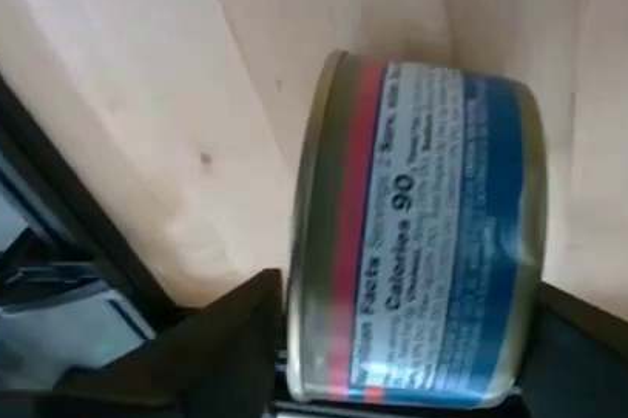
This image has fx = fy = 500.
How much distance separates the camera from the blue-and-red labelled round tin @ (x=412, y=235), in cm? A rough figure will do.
8 centimeters

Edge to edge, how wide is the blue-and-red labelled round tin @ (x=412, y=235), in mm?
42 millimeters

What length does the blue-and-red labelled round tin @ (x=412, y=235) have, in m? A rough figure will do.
0.07 meters

